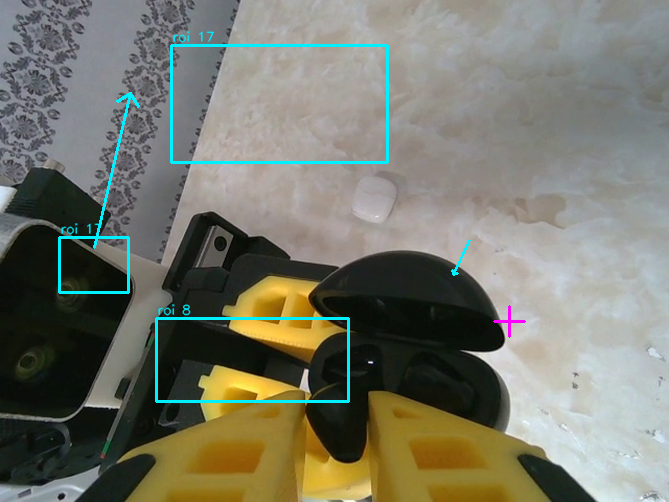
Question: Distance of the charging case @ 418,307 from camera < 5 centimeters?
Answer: no

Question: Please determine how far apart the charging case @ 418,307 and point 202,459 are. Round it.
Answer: approx. 5 centimeters

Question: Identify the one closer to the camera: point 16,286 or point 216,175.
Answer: point 16,286

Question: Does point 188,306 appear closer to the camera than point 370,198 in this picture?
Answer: yes

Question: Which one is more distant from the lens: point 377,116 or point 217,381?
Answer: point 377,116

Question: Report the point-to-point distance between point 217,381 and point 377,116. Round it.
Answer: approx. 39 centimeters

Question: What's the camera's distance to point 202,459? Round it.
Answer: approx. 7 centimeters

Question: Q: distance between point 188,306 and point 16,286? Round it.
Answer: approx. 5 centimeters

